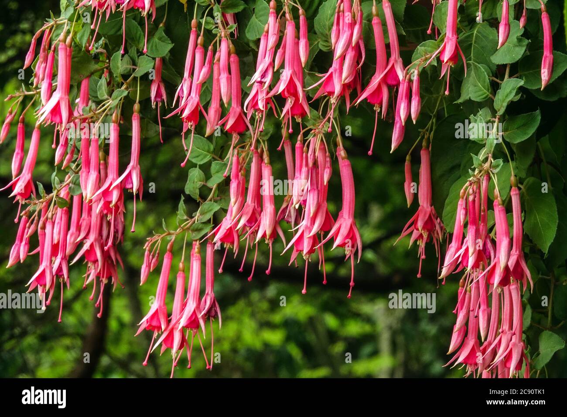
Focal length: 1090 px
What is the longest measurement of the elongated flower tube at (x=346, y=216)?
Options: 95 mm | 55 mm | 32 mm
95 mm
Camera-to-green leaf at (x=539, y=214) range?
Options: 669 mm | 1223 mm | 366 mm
669 mm
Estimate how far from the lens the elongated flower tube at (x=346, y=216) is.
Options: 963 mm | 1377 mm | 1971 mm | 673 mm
673 mm
